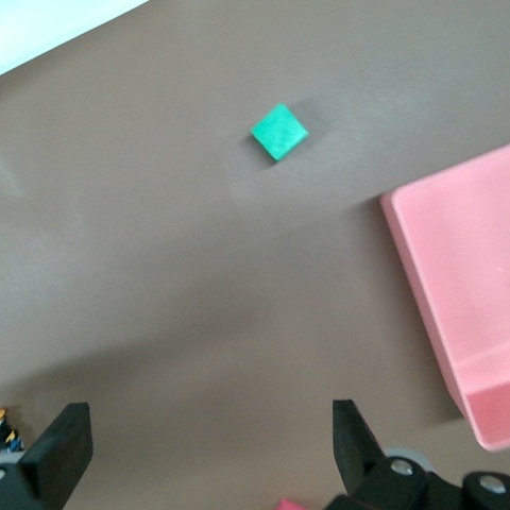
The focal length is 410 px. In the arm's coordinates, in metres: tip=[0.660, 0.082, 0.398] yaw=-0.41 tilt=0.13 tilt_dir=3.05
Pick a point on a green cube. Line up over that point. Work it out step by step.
Green cube: at (281, 132)
Where the gripper would land: (264, 255)
Gap right in the picture ≈ 0.021 m
Gap up in the picture ≈ 0.154 m
Picture right, in the arm's axes = (cos(yaw), sin(yaw)) = (cos(-0.41), sin(-0.41)) = (0.917, -0.399)
Picture up, in the arm's axes = (-sin(yaw), cos(yaw)) = (0.399, 0.917)
Move = gap right · picture right + gap up · picture up = 0.021 · (0.917, -0.399) + 0.154 · (0.399, 0.917) = (0.081, 0.133) m
New position = tip + move = (0.660, 0.082) + (0.081, 0.133) = (0.741, 0.215) m
Distance to move = √(0.081² + 0.133²) = 0.156 m
Lined up before the move (within 0.02 m)? 0.156 ≥ 0.02, so no
